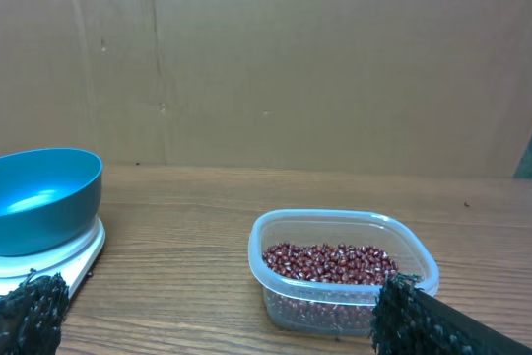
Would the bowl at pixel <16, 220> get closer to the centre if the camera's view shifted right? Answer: no
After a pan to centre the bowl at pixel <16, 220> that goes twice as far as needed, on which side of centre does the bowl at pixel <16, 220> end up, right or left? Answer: right
